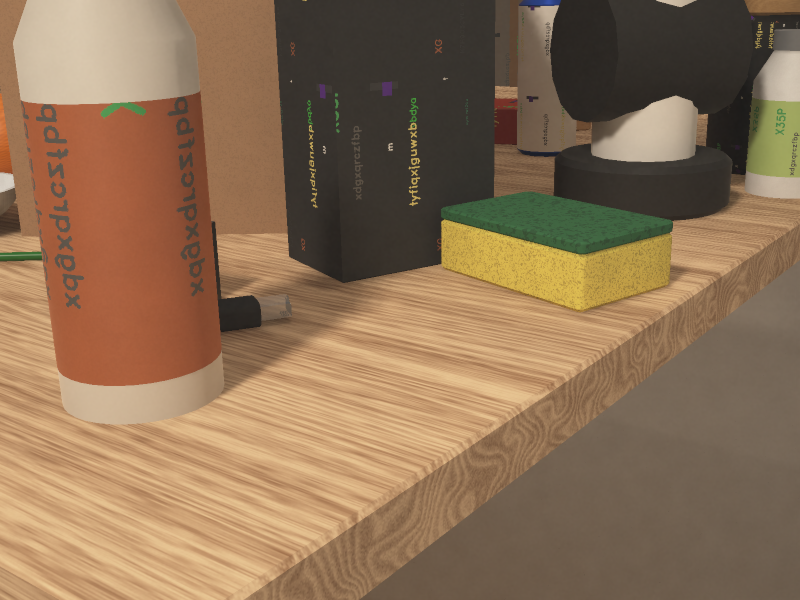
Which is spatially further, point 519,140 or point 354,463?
point 519,140

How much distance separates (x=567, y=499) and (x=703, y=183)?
1.181 meters

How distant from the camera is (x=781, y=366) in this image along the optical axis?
229.6 centimetres

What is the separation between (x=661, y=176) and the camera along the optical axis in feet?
2.046

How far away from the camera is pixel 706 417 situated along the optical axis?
203.9 cm

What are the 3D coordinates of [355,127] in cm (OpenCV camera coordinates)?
(-2.3, -8.7, 50.0)

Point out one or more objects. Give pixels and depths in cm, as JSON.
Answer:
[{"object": "sponge", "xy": [557, 248], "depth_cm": 46.6}]

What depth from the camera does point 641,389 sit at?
7.172 feet

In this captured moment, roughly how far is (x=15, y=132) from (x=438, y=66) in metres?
0.278

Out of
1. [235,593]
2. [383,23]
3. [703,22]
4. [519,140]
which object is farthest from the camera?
[519,140]

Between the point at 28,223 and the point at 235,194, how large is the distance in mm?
136

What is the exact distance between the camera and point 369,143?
0.507 metres

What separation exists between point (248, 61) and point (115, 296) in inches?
11.49

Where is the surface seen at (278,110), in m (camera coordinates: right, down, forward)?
(-0.074, -0.116, 0.605)

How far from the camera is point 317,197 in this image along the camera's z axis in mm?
526

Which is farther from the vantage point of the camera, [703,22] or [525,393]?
[703,22]

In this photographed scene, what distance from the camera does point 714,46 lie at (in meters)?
0.622

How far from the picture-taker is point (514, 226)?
48.7 centimetres
